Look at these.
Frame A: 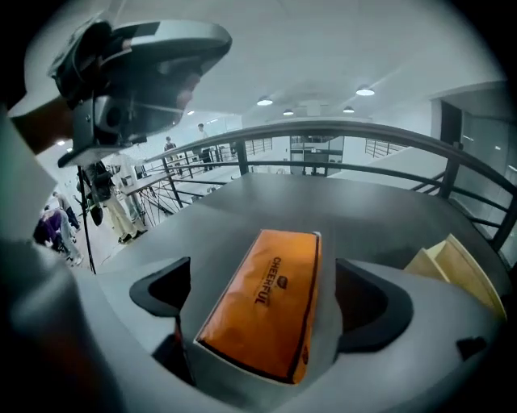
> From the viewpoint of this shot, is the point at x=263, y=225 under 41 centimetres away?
yes
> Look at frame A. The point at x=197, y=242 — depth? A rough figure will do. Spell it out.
twenty-nine centimetres
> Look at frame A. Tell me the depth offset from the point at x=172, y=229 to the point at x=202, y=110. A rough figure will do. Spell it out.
three hundred nine centimetres
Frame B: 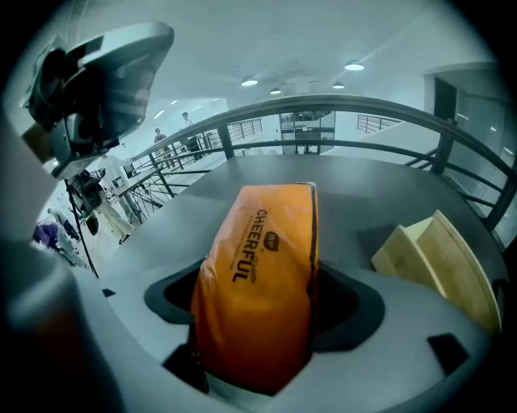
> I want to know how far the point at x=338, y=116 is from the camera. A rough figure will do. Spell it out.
five hundred thirty-two centimetres
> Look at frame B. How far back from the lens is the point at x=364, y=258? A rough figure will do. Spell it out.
sixteen centimetres
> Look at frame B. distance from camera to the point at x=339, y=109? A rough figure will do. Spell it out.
forty-six centimetres
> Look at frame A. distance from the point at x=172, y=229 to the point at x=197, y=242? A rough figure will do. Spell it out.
thirteen centimetres
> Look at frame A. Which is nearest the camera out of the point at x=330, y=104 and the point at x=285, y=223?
the point at x=285, y=223
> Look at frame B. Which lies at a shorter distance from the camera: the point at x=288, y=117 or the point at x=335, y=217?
the point at x=335, y=217
